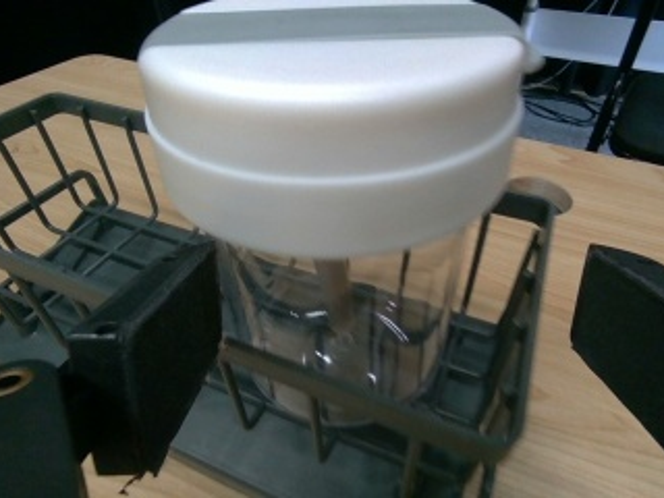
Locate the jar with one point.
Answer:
(347, 333)

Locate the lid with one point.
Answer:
(328, 115)

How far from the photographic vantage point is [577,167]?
13.76 inches

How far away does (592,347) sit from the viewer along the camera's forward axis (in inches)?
3.31

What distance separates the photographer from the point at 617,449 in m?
0.185

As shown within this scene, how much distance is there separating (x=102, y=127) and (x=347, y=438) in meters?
0.374

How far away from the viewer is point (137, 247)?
23.8 cm

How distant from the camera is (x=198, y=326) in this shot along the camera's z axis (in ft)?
0.273

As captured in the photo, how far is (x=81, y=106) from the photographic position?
8.46 inches

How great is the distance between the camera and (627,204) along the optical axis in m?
0.313

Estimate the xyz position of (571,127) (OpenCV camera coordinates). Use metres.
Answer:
(0.828, -0.420, 1.517)

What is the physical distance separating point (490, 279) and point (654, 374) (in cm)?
19.6

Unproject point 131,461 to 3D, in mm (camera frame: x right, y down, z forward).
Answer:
(-29, 31, 66)

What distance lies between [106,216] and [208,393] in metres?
0.113

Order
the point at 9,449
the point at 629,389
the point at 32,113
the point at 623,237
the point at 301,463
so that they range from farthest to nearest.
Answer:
1. the point at 623,237
2. the point at 32,113
3. the point at 301,463
4. the point at 629,389
5. the point at 9,449

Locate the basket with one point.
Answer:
(36,258)

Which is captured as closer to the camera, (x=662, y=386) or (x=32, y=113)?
(x=662, y=386)

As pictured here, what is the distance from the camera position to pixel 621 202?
31.4cm

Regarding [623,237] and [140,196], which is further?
[140,196]

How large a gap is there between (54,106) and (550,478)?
0.277m
